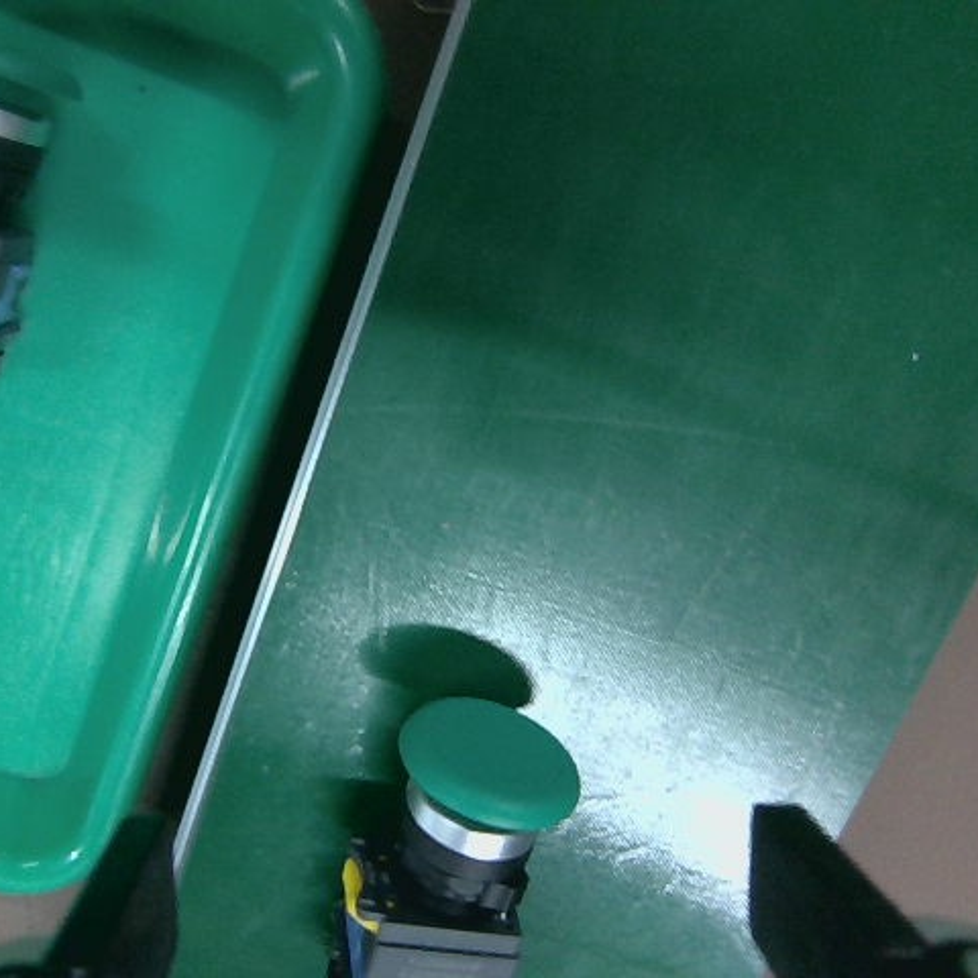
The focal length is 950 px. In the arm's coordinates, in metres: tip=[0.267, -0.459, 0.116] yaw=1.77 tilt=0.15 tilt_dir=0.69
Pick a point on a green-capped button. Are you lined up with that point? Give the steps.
Green-capped button: at (483, 758)
Where the gripper would land: (425, 706)
Offset right in the picture: about 0.012 m
Offset up in the picture: about -0.008 m
Picture right, in the arm's axes = (cos(yaw), sin(yaw)) = (cos(1.77), sin(1.77)) = (-0.198, 0.980)
Picture up, in the arm's axes = (-sin(yaw), cos(yaw)) = (-0.980, -0.198)
Move = offset right * picture right + offset up * picture up = 0.012 * (-0.198, 0.980) + (-0.008) * (-0.980, -0.198) = (0.005, 0.013) m
Goal = tip + move = (0.267, -0.459) + (0.005, 0.013) = (0.272, -0.446) m
Distance to move = sqrt(0.005^2 + 0.013^2) = 0.014 m
Lined up (within 0.02 m)? 0.014 < 0.02, so yes
